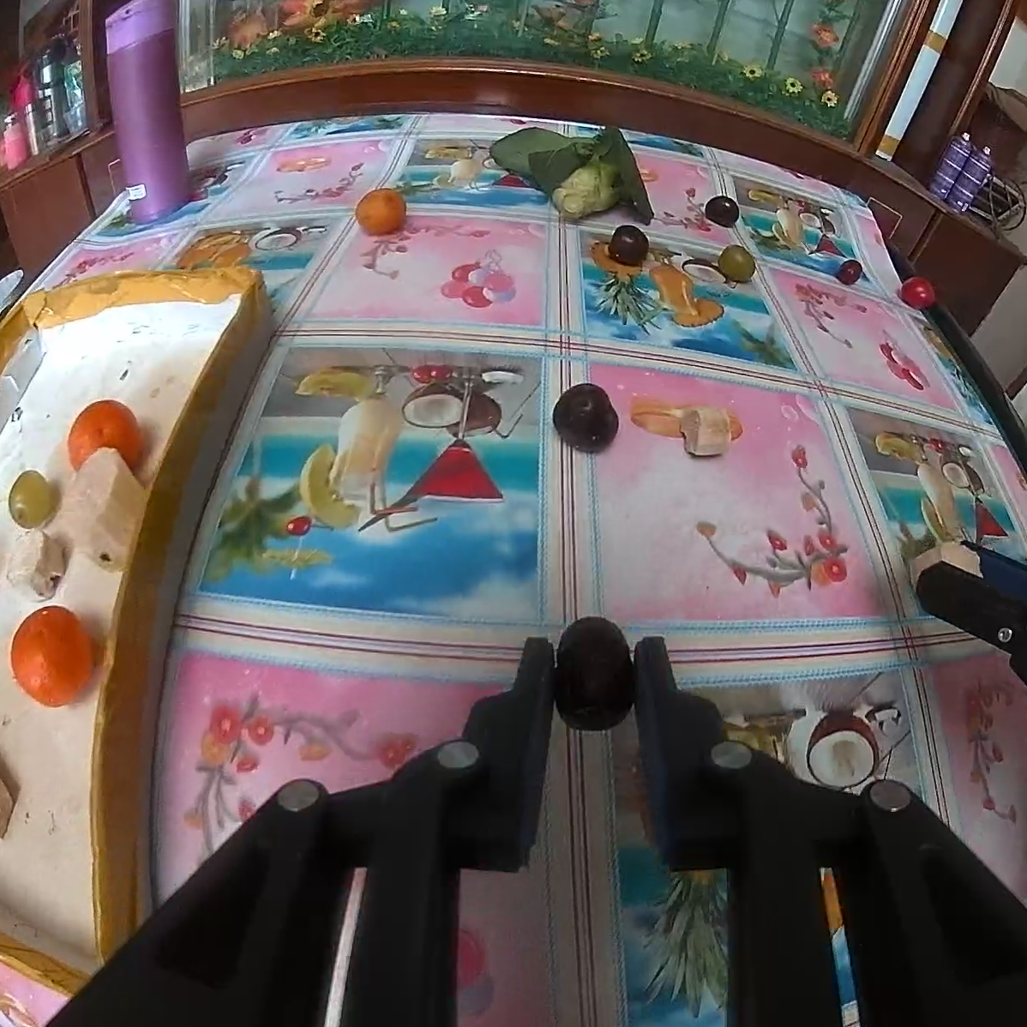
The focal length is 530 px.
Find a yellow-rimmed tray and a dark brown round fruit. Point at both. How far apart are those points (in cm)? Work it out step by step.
Yellow-rimmed tray: at (168, 343), depth: about 19.5 cm
Dark brown round fruit: at (582, 417), depth: about 19.3 cm
Difference in the image plane: about 22.0 cm
Depth difference = 19.5 - 19.3 = 0.2 cm
Total distance = sqrt(difference in the image plane^2 + depth difference^2) = sqrt(22.0^2 + 0.2^2) = 22.0 cm
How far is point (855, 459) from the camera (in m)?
0.24
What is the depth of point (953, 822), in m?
0.14
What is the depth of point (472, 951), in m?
0.10
